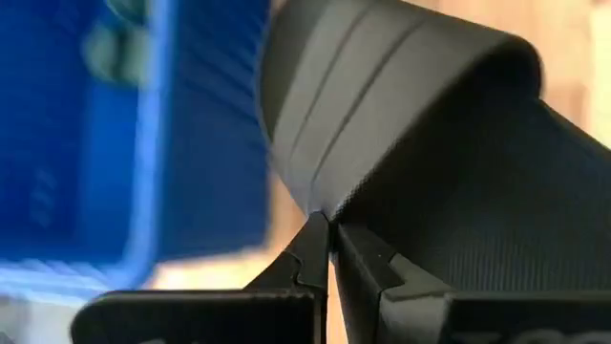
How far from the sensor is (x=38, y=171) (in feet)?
1.693

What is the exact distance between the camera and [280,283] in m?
0.061

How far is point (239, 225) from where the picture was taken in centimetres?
31.6

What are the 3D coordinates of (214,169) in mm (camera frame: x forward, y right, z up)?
(277, -84, 4)

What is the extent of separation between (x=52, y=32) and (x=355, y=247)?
712mm

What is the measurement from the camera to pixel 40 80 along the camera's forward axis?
524 mm

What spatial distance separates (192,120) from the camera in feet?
0.822

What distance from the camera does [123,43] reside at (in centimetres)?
51.5

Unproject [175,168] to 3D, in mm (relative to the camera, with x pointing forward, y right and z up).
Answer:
(234, -101, 4)

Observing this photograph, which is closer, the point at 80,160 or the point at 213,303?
the point at 213,303

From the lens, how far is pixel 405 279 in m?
0.063

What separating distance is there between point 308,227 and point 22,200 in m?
0.615

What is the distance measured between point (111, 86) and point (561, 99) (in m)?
0.668

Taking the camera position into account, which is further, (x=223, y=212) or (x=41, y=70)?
(x=41, y=70)

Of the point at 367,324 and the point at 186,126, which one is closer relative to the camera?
the point at 367,324

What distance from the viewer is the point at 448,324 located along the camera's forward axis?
0.038m

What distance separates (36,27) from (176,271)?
0.481 m

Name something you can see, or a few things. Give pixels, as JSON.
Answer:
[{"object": "ridged strap", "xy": [382, 86]}]
